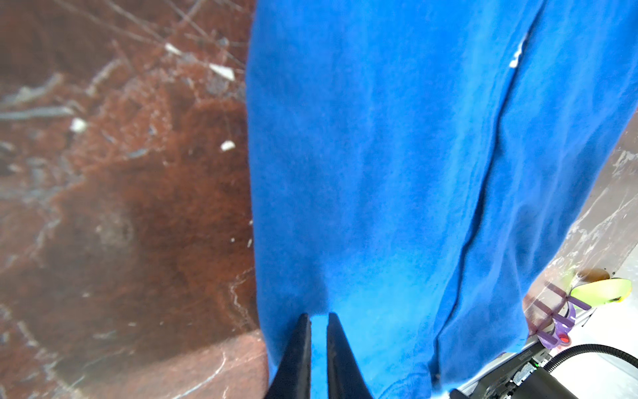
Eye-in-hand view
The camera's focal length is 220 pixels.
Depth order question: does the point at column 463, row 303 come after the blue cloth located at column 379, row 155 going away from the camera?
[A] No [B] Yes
B
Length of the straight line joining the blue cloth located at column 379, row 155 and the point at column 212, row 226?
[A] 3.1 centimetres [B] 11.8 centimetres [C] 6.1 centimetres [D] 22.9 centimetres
C
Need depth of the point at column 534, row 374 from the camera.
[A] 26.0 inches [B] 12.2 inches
B
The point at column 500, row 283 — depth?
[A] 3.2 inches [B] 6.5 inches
B
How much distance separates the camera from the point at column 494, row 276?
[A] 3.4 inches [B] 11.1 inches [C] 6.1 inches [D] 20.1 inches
C
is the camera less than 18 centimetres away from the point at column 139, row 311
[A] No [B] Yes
B
